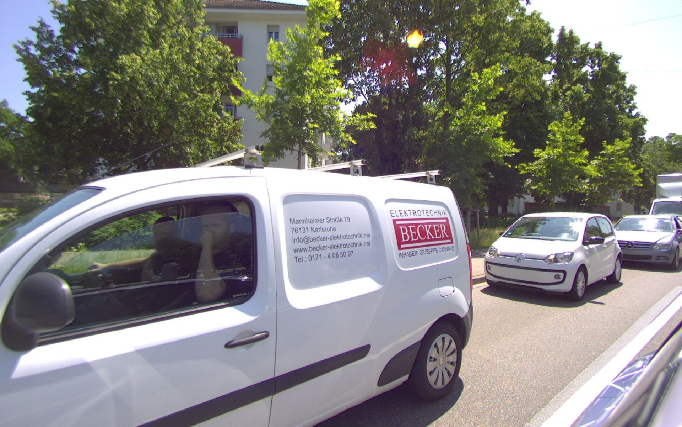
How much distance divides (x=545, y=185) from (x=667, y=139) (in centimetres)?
4984

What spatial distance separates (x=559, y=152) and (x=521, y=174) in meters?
6.90

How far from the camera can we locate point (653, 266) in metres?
9.56

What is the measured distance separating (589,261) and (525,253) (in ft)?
3.43

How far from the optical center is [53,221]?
1.40 m

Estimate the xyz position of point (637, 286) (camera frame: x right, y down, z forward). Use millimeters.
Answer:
(6018, 1481, 7042)

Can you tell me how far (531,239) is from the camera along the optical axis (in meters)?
6.58

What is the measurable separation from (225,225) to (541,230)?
7910 mm

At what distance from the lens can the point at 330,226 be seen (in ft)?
7.41

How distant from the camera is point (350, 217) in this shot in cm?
237

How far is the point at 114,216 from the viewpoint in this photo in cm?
152

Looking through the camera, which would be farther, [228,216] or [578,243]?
[578,243]

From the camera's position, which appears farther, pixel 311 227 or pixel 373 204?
pixel 373 204

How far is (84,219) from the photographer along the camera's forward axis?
1.48m

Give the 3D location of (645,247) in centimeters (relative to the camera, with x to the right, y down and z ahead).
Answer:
(829, 99, 945)

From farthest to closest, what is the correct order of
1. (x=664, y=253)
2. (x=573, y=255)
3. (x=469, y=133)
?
(x=469, y=133) → (x=664, y=253) → (x=573, y=255)

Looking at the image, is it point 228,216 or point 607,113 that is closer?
point 228,216

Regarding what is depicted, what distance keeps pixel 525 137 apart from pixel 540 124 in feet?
11.8

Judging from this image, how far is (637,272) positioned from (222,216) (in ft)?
34.3

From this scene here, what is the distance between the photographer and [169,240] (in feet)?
8.16

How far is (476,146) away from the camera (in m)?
12.3

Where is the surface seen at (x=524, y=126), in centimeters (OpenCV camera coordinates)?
(1267, -539, 2381)

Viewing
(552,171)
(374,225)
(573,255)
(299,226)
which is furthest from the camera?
(552,171)
